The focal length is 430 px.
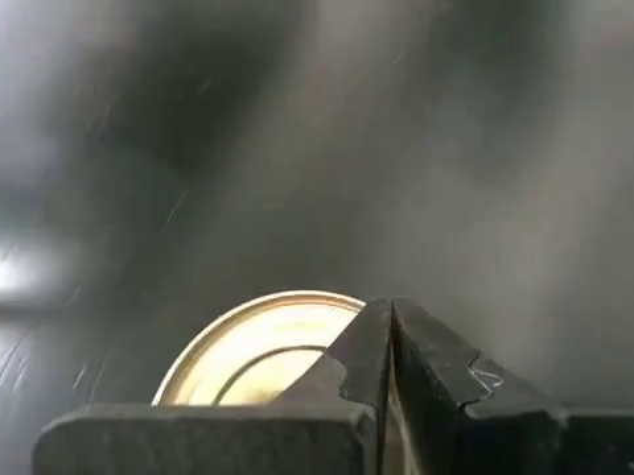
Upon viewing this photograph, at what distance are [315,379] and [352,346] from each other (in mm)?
13

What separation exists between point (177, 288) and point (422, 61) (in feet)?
0.475

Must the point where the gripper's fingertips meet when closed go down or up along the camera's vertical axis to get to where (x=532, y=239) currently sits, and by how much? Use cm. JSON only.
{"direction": "up", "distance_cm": 1.9}

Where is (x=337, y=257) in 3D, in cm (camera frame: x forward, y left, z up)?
(16.8, -0.8, -0.8)

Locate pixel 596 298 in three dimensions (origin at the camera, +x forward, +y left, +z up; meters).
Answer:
(0.139, -0.096, -0.021)

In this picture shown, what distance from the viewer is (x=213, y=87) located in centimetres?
21.3

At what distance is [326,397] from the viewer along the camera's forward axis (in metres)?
0.059

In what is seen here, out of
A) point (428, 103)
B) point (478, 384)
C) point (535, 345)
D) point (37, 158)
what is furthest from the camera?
point (37, 158)

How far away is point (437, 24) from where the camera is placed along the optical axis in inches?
7.59

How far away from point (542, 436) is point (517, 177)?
142 millimetres

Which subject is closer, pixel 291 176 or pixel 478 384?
pixel 478 384

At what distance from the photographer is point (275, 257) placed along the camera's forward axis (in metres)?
0.175

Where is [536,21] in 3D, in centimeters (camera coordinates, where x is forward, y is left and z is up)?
(18.0, -9.7, 9.5)

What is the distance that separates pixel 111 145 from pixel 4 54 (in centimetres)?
11.0

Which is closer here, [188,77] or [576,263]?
[576,263]

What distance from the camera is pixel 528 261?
0.149m

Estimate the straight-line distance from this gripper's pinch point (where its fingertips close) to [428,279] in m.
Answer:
0.053

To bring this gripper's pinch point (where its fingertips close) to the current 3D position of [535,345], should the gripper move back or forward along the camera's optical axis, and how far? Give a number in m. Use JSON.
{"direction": "forward", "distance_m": 0.031}

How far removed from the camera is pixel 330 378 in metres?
0.065

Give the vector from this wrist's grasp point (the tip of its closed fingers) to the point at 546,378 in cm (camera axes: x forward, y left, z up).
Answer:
(2.7, -5.7, -2.7)

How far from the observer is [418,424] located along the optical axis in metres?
0.078

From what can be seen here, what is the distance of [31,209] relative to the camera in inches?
8.55

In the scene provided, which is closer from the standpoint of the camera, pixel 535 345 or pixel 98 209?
pixel 535 345

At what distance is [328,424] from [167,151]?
0.641 feet

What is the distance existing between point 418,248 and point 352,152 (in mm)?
51

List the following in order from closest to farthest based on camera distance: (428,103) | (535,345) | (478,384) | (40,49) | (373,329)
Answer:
(478,384) → (373,329) → (535,345) → (428,103) → (40,49)

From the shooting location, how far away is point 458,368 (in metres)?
0.066
